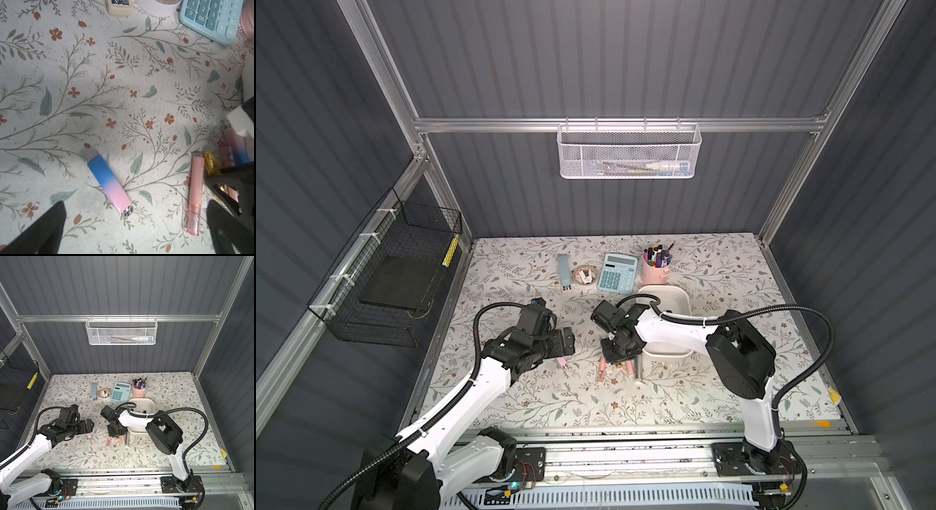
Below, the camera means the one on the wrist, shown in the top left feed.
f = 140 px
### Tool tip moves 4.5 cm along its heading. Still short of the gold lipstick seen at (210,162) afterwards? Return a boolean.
True

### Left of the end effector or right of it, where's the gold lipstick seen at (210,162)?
Right.

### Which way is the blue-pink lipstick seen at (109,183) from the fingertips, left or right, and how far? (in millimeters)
31 mm left.

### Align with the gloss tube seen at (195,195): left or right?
Right.

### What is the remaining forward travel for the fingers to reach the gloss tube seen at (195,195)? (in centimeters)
8.1 cm.

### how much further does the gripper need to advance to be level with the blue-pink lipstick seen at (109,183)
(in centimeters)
6.1 cm.

